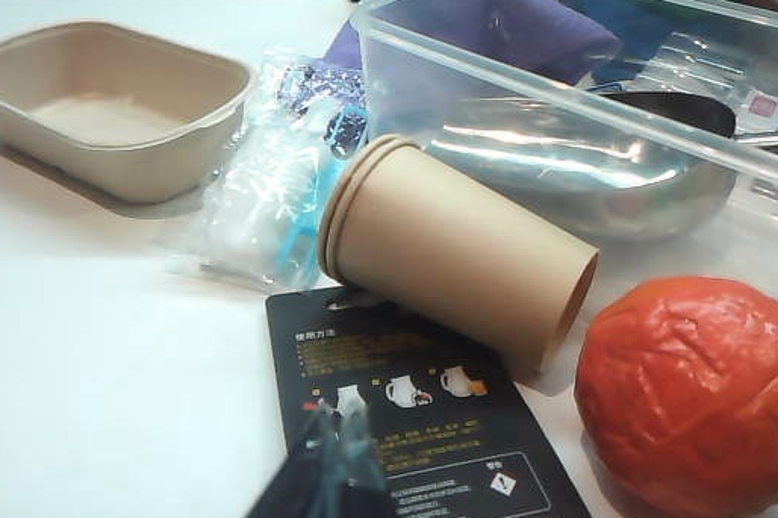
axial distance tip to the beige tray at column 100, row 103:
36.1cm
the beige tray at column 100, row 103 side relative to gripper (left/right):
left
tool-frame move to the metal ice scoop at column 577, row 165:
right 7.7cm, then down 5.7cm, then forward 18.1cm
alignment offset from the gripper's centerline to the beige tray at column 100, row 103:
left 20.2cm, then down 11.0cm
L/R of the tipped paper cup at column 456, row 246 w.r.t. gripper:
right
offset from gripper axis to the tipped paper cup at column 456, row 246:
right 2.6cm, then down 7.6cm
